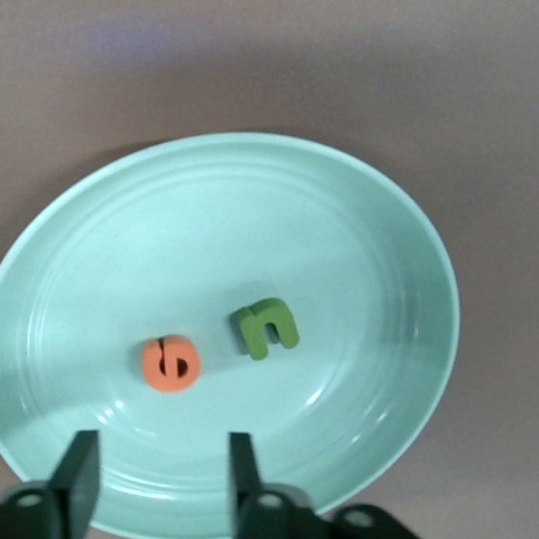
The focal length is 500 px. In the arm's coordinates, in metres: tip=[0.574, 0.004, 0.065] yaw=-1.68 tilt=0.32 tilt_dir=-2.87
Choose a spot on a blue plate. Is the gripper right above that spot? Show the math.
Blue plate: pixel (191, 230)
Going straight down, the gripper lands at: (155, 362)
Gap right in the picture ≈ 0.017 m
Gap up in the picture ≈ 0.057 m
Picture right, in the arm's axes = (cos(yaw), sin(yaw)) = (cos(-1.68), sin(-1.68)) = (-0.109, -0.994)
Picture up, in the arm's axes = (-sin(yaw), cos(yaw)) = (0.994, -0.109)
Move = gap right * picture right + gap up * picture up = 0.017 * (-0.109, -0.994) + 0.057 * (0.994, -0.109) = (0.055, -0.023) m
Target = tip + move = (0.574, 0.004) + (0.055, -0.023) = (0.629, -0.019) m
Distance to move = sqrt(0.055^2 + (-0.023)^2) = 0.060 m
Lined up (within 0.02 m)? 0.060 >= 0.02, so no
